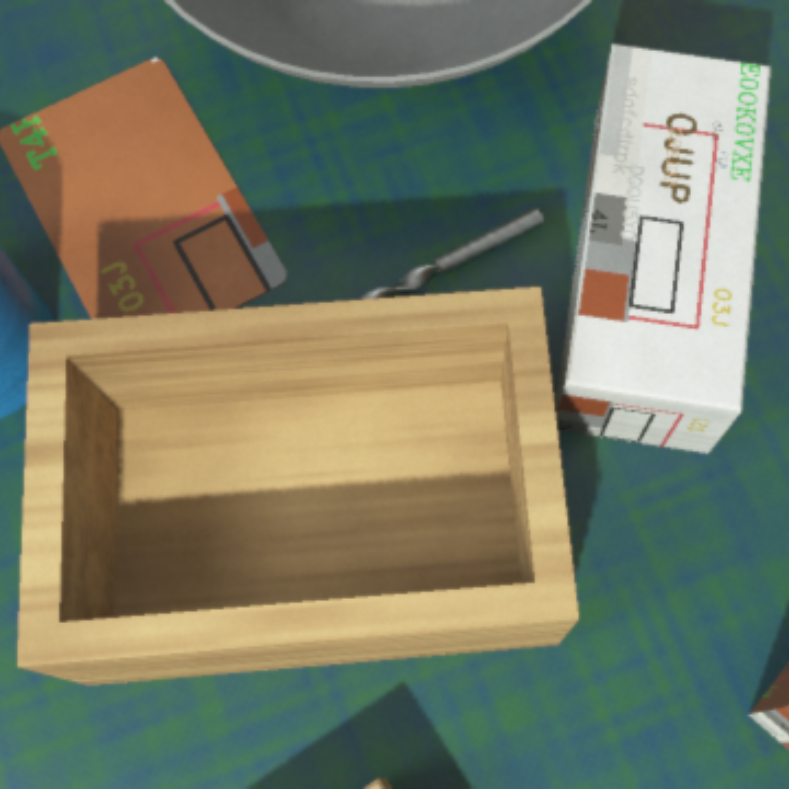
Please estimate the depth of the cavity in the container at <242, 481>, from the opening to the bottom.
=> 0.042 meters
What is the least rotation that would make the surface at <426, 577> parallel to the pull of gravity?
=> 90 deg
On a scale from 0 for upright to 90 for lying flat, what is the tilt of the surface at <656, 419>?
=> 0 deg
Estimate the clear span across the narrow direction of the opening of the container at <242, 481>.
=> 0.061 meters
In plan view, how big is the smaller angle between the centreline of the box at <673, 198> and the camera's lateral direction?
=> 80 deg
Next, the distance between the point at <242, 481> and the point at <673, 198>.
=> 0.134 meters
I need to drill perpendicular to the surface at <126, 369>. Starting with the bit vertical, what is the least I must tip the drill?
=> 90 deg
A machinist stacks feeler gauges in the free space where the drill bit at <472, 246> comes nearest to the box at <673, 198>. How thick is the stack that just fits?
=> 0.011 meters
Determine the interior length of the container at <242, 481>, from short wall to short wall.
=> 0.103 meters
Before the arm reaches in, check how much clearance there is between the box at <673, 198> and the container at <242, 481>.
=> 0.005 meters
